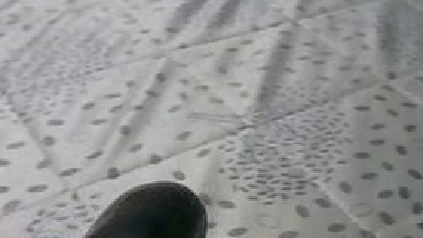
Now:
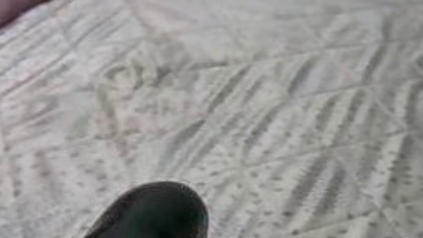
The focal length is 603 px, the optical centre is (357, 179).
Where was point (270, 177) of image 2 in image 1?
[147, 0]
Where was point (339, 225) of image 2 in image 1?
[241, 37]
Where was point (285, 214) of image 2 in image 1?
[168, 31]
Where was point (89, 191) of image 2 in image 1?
out of view
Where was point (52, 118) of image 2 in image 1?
out of view
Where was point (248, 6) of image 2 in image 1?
out of view
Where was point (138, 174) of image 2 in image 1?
out of view
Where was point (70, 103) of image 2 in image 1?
out of view
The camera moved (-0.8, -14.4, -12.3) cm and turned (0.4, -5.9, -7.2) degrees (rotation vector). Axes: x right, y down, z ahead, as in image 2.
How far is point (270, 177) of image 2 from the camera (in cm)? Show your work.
Same point in image 1: (147, 0)
Lens distortion: small
Without the rotation = (147, 0) rotated by (-0.4, 5.9, 7.2) degrees = (237, -11)
Shift in y = -11 - 177 = -188 px
Pixels from centre = -11 - 179 = -190 px
Depth = (focal length · move down - pixels from centre · move ahead) / shift = (603 · (-14.4) - (-190) · (-12.3)) / (-188) = (-8683.2 - 2337) / (-188) = -11020.2 / (-188) = 58.6 cm
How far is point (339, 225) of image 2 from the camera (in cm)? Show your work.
Same point in image 1: (241, 37)
Lens distortion: small
Without the rotation = (241, 37) rotated by (-0.4, 5.9, 7.2) degrees = (322, 34)
Shift in y = 34 - 225 = -191 px
Pixels from centre = 34 - 179 = -145 px
Depth = (focal length · move down - pixels from centre · move ahead) / shift = (603 · (-14.4) - (-145) · (-12.3)) / (-191) = (-8683.2 - 1783.5) / (-191) = -10466.7 / (-191) = 54.8 cm
